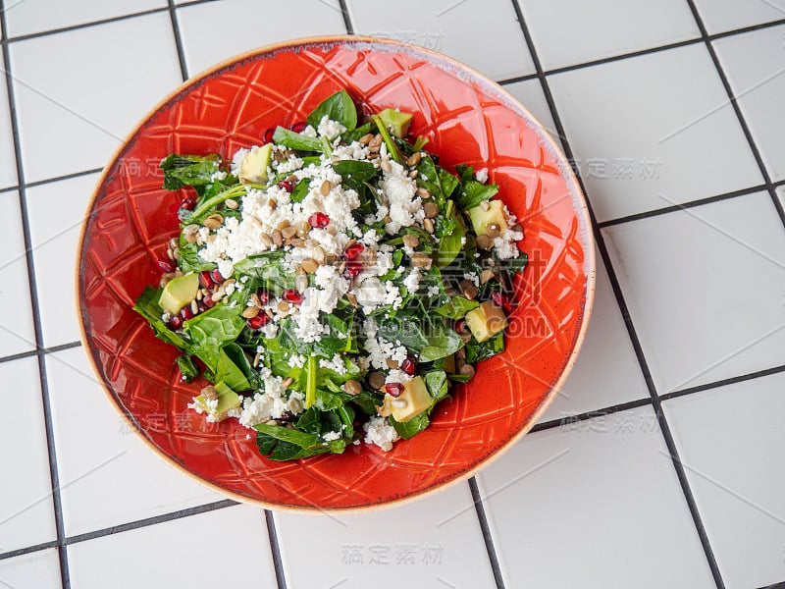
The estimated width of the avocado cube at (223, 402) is 2.0 cm.
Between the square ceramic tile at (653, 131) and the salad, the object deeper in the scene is the square ceramic tile.
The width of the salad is 18.0 cm.
